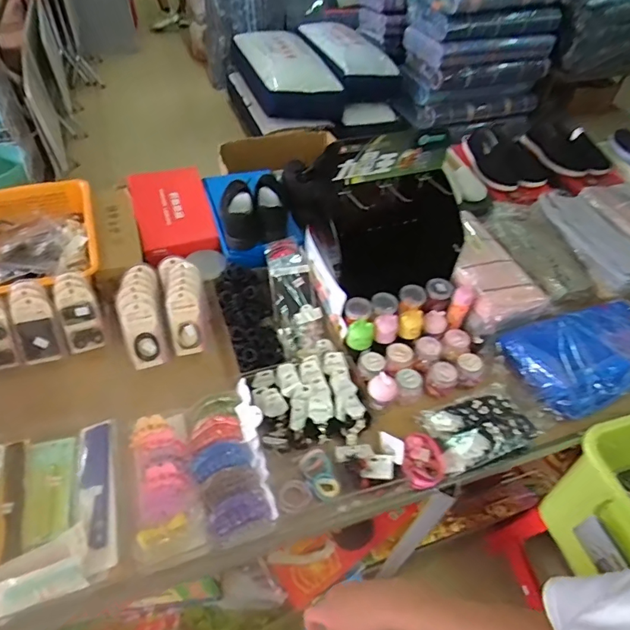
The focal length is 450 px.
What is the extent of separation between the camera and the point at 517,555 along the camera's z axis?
49.93 inches

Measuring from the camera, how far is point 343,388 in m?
0.905

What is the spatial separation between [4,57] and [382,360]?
2.483m

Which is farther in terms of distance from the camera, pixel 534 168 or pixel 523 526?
pixel 534 168

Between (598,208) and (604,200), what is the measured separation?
0.046m

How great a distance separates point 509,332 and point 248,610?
0.929 meters

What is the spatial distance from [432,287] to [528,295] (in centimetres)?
22.6

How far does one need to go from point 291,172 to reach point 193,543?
2.938 feet

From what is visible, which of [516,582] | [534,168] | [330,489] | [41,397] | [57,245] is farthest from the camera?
[534,168]

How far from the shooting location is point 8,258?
993 mm

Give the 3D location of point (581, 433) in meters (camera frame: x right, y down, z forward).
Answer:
(0.553, 0.246, 0.932)

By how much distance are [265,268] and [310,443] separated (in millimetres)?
420

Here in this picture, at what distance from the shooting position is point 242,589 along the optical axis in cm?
114.7

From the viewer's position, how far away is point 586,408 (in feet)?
2.999

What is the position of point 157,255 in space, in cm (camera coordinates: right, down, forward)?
(-38.1, -14.5, 108.8)

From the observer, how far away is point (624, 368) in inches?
37.20

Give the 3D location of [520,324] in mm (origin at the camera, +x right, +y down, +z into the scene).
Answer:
(468, 21, 1020)

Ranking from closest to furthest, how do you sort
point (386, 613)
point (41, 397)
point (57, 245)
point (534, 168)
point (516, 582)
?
1. point (386, 613)
2. point (41, 397)
3. point (57, 245)
4. point (516, 582)
5. point (534, 168)

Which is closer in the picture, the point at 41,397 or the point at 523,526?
the point at 41,397

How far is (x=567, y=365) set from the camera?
0.948 m

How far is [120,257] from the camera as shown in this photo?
3.385 feet

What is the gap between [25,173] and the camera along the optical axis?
2.287 metres

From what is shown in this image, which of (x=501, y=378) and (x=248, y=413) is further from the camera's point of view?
(x=501, y=378)
